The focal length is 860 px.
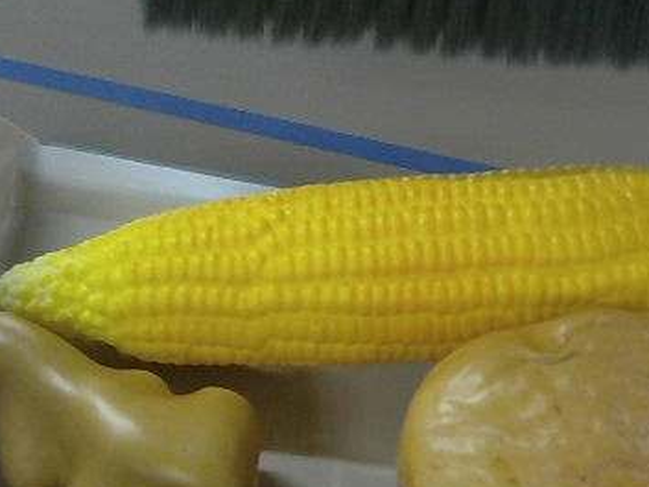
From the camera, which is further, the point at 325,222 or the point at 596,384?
the point at 325,222

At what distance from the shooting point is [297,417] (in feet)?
0.738

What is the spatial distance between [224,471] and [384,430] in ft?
0.198

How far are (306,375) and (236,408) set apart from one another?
0.044m

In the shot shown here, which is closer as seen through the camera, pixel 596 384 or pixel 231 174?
pixel 596 384

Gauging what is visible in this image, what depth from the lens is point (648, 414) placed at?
179 mm

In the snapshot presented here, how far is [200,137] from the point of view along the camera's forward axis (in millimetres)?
287

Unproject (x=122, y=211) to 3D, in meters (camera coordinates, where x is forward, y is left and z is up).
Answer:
(0.260, 0.061, 0.010)

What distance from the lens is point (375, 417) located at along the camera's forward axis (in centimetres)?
22.8

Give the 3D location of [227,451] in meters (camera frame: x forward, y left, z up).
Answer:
(0.181, 0.021, -0.044)

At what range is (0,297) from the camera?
20.6cm

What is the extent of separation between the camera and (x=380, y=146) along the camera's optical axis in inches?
11.63

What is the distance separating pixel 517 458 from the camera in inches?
6.91

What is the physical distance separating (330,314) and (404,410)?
0.045m

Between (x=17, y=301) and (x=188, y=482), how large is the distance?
0.213 ft

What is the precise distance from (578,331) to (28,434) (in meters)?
0.123

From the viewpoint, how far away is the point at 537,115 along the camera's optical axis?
0.315 meters

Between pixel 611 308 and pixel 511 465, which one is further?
pixel 611 308

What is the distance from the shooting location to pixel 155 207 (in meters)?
0.260

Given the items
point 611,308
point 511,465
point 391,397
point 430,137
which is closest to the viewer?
point 511,465

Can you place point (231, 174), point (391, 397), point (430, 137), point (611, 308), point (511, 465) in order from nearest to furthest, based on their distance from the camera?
point (511, 465)
point (611, 308)
point (391, 397)
point (231, 174)
point (430, 137)

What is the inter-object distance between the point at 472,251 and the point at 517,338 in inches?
0.91

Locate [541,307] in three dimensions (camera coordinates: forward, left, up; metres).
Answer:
(0.202, -0.051, -0.015)
